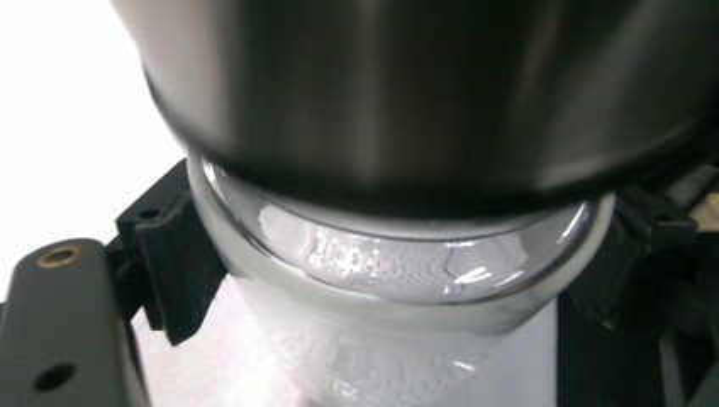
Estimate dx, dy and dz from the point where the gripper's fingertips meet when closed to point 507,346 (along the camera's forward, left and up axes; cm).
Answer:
(8.2, -7.2, -7.9)

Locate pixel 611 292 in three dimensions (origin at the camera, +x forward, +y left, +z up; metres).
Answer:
(0.077, -0.053, -0.019)

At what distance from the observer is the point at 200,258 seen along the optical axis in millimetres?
83

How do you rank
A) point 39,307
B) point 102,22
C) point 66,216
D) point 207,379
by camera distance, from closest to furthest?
point 39,307, point 207,379, point 66,216, point 102,22

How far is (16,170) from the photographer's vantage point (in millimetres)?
228

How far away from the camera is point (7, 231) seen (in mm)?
204

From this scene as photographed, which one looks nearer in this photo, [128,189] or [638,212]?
[638,212]

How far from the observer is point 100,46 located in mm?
307

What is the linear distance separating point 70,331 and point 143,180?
0.204 meters

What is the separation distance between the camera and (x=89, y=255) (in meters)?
0.067

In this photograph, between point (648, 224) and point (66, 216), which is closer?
point (648, 224)

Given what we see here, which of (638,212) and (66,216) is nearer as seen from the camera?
(638,212)

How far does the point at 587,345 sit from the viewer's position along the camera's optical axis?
0.627 feet

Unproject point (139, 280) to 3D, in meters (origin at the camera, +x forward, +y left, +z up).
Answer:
(0.075, 0.045, -0.016)

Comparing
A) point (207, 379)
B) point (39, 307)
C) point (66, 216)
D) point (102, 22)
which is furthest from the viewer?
point (102, 22)

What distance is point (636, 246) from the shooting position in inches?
2.80

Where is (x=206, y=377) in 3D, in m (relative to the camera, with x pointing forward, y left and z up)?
(0.170, 0.071, -0.080)

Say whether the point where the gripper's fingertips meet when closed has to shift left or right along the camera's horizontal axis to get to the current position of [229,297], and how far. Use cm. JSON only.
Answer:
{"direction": "left", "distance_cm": 7.3}

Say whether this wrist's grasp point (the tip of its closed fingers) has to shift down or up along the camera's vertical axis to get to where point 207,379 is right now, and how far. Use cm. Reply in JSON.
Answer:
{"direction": "down", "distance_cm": 8.6}

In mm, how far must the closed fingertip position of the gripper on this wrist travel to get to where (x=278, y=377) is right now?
116

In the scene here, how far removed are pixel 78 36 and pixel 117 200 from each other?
192 millimetres

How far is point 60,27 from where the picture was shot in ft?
1.042

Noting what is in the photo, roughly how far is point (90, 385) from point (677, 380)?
88 mm

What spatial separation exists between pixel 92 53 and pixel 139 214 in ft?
1.026

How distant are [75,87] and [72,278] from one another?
288 mm

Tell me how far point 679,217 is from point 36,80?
0.381 m

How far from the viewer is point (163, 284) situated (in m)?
0.075
